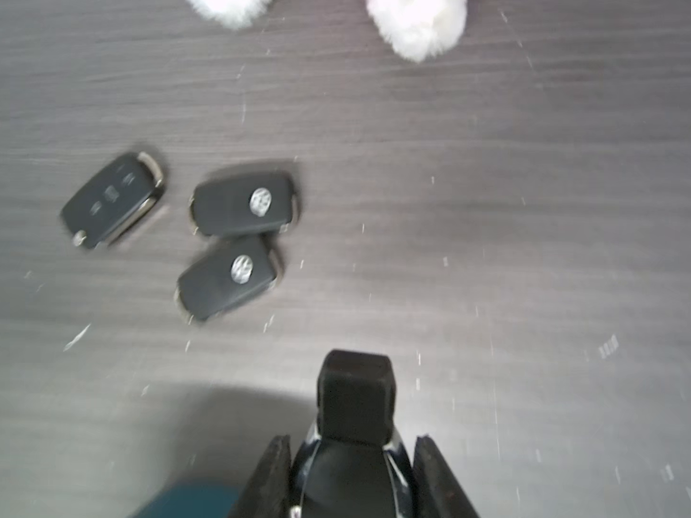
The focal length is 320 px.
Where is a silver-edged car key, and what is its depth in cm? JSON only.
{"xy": [250, 203], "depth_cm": 19.6}
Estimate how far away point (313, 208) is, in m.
0.207
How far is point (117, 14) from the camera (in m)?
0.225
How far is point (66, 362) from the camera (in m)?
0.233
